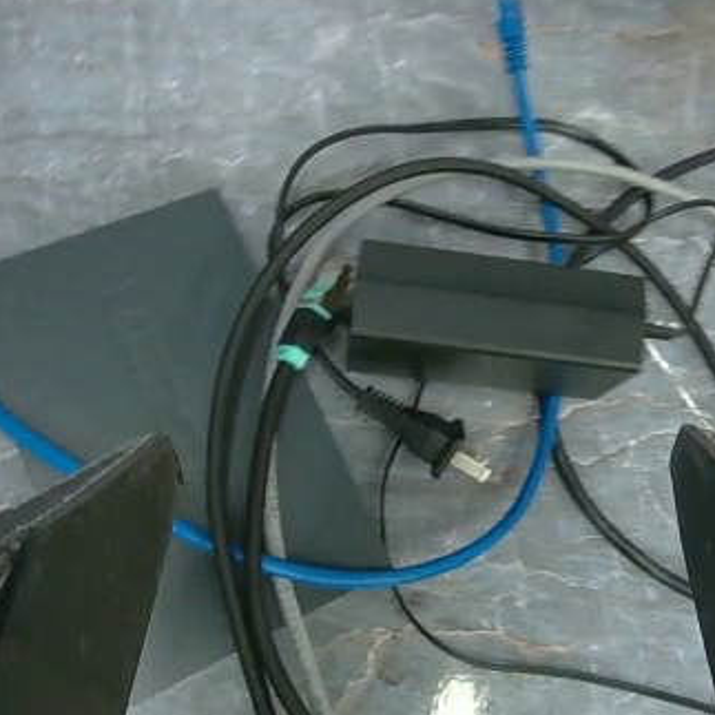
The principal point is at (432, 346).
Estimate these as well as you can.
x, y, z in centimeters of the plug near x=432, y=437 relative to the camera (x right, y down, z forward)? (0.0, 3.4, 33.1)
